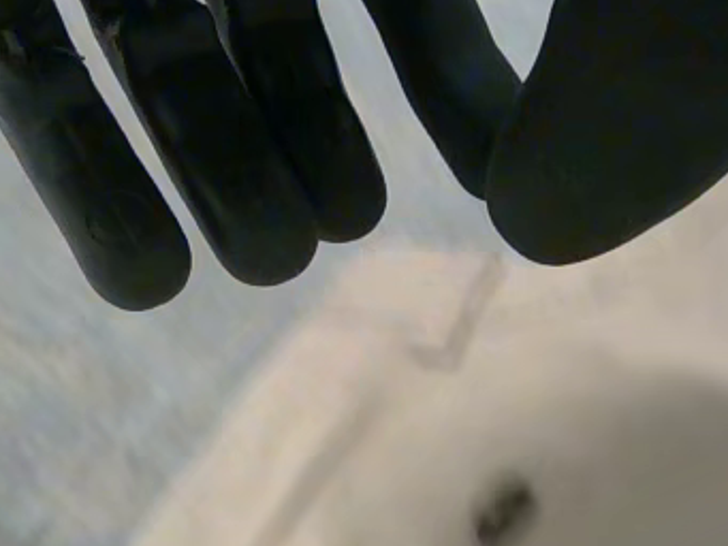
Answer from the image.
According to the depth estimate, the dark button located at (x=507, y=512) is 19 centimeters from the camera.
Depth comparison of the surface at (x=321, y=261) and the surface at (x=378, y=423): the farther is the surface at (x=321, y=261).
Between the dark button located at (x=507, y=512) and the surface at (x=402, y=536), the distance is 3 centimeters.
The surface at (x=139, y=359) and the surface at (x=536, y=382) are 31 centimeters apart.
